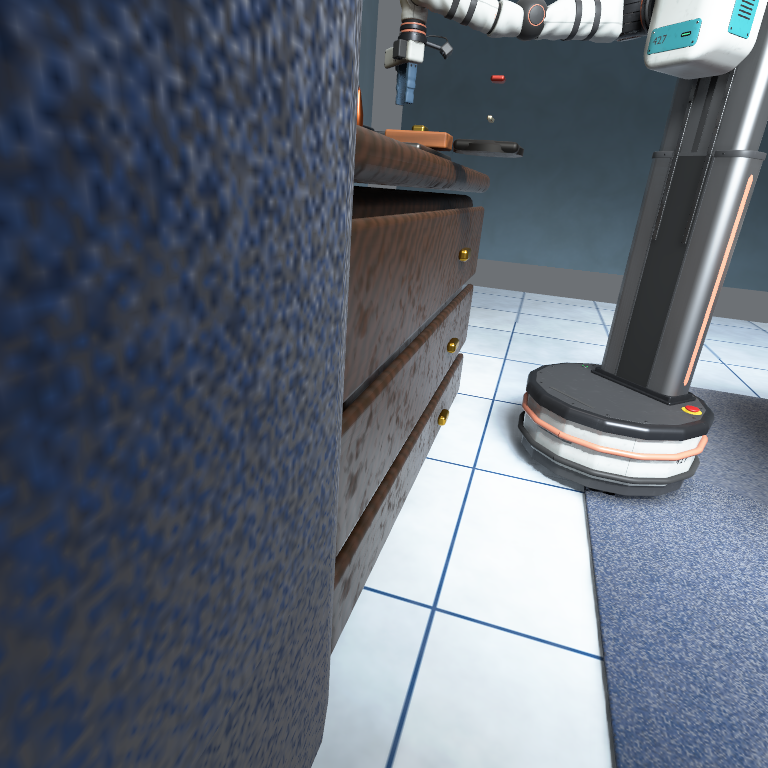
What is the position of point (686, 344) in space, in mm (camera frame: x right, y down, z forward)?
(799, -104, 1312)

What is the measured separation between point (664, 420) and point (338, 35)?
4.365ft

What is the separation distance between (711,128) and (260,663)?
1492 millimetres

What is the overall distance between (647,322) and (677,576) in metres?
0.679

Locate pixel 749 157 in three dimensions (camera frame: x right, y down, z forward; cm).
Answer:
(84.1, -52.1, 114.3)

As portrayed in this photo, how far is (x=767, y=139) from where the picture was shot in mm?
4871

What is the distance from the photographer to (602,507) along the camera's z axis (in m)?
1.275

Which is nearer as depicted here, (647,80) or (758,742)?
(758,742)

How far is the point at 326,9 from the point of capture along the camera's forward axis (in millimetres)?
144

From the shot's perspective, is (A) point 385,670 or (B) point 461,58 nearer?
(A) point 385,670

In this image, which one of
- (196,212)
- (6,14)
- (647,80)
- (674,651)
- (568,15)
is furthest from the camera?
(647,80)

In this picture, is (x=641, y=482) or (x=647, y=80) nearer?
(x=641, y=482)

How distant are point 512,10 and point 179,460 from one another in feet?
4.486

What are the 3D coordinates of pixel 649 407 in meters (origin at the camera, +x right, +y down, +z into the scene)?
(0.710, 0.063, 1.328)

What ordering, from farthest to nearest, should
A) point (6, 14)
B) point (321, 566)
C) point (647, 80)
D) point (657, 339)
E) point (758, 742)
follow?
point (647, 80) > point (657, 339) > point (758, 742) > point (321, 566) > point (6, 14)

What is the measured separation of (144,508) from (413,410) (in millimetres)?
953

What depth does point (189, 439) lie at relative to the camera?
0.389 ft

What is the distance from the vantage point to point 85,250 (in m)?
0.082

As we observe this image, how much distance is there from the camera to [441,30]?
212.19 inches

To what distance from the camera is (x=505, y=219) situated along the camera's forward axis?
5.829 m

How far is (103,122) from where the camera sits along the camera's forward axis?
0.267 ft

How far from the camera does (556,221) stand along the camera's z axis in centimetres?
567.4

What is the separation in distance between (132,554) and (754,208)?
6553 mm
